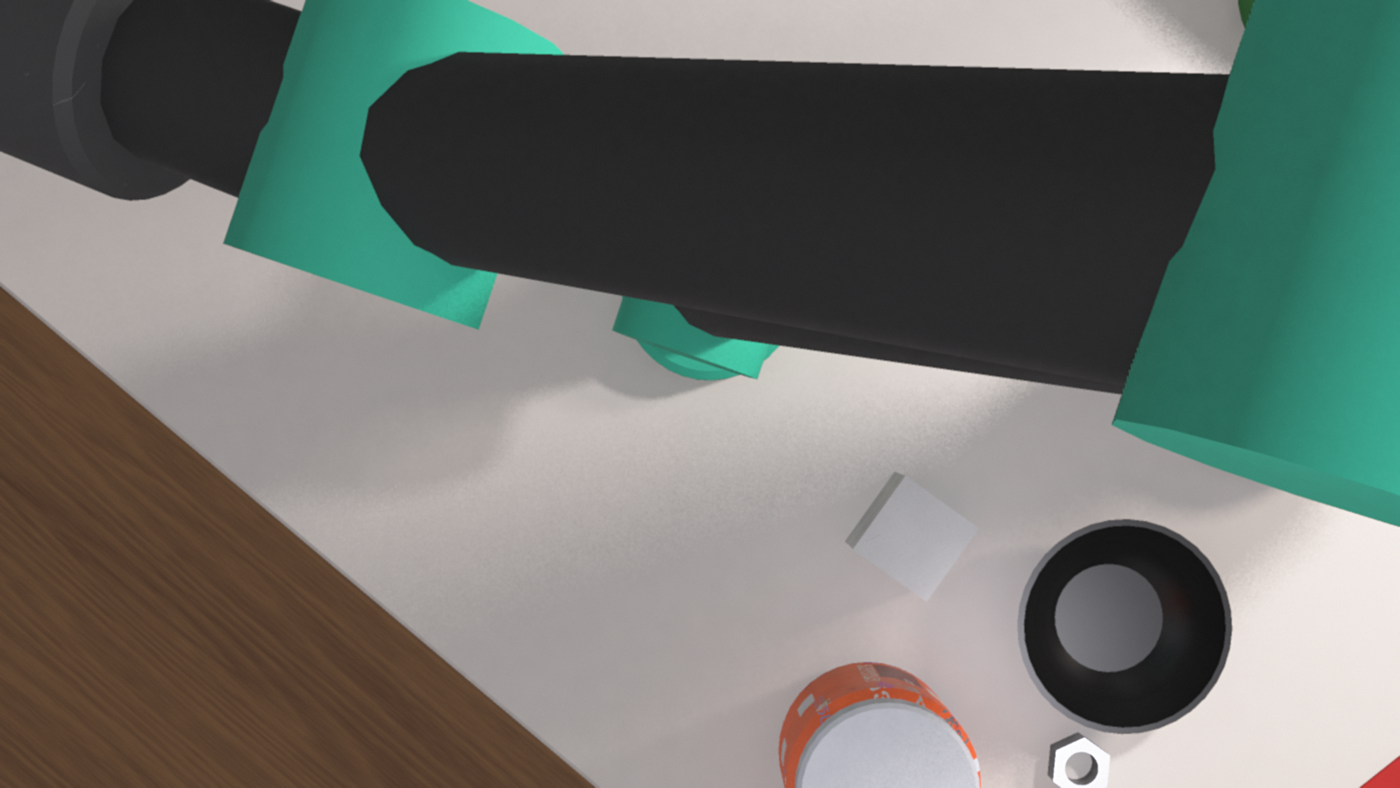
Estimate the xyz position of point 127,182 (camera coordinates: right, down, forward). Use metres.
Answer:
(-0.144, -0.053, 0.405)

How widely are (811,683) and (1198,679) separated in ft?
0.595

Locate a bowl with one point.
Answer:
[1124, 626]

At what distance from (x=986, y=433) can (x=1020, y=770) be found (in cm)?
16.5

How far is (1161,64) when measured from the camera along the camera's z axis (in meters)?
0.782

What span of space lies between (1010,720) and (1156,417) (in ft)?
1.968

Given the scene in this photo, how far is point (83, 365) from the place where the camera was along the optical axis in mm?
1589

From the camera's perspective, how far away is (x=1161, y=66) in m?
0.782

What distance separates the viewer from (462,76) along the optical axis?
0.337 m

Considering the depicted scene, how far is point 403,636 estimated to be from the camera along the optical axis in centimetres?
158.8

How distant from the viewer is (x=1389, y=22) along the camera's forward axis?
0.196 m

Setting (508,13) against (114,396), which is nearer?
(508,13)

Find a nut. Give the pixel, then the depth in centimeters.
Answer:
[1070,748], 76.7 centimeters

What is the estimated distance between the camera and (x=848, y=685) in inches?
28.50

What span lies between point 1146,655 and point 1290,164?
0.613 metres

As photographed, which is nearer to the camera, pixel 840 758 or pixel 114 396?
pixel 840 758

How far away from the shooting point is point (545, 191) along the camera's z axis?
309mm

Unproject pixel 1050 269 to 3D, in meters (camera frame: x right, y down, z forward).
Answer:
(0.051, -0.018, 0.233)

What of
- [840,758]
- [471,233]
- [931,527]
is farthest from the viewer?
[931,527]
